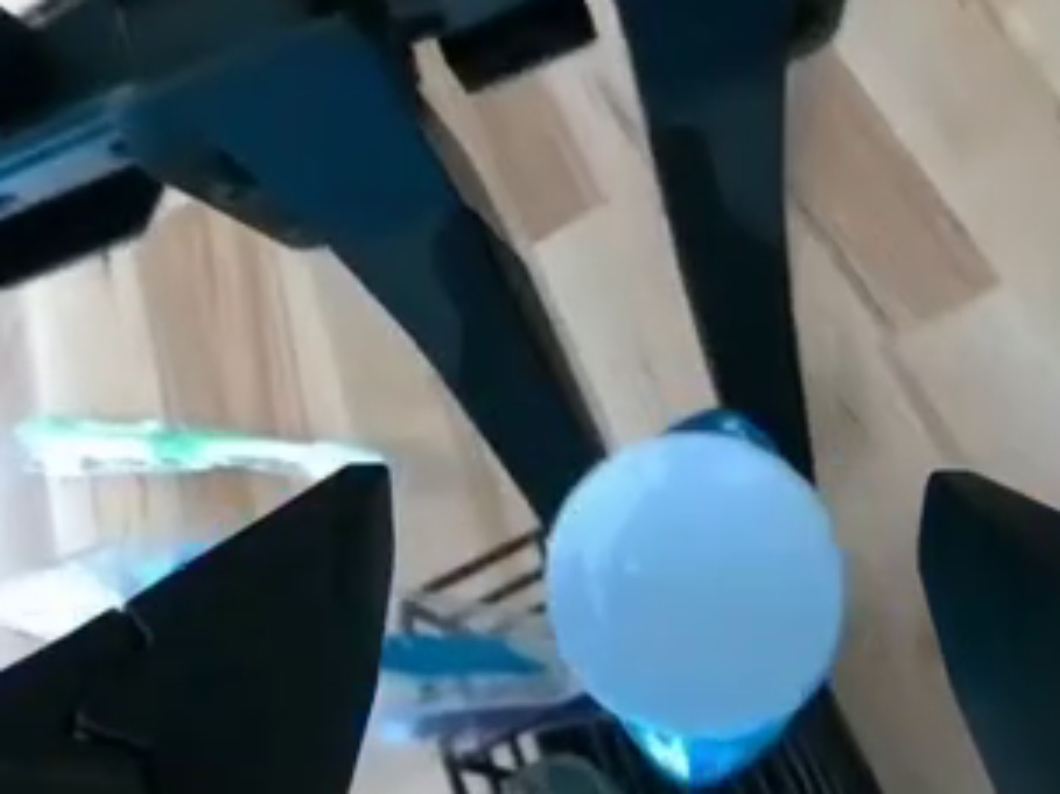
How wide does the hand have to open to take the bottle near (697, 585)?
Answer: approximately 2.2 centimeters
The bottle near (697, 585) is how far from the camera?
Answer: approximately 8.3 centimeters
